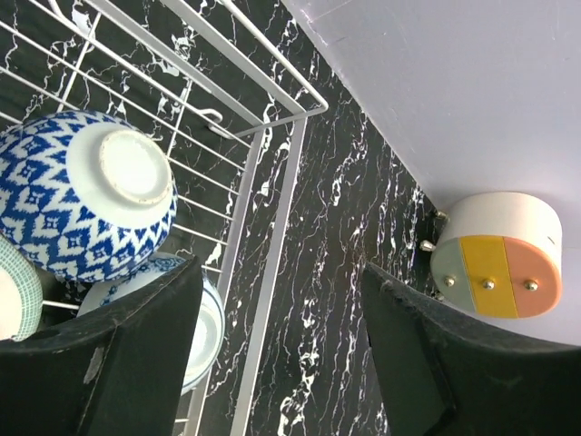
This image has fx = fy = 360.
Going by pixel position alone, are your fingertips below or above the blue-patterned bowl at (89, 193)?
below
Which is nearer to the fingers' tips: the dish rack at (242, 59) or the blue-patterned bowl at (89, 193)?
the blue-patterned bowl
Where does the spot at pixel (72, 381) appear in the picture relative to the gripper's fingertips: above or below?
below
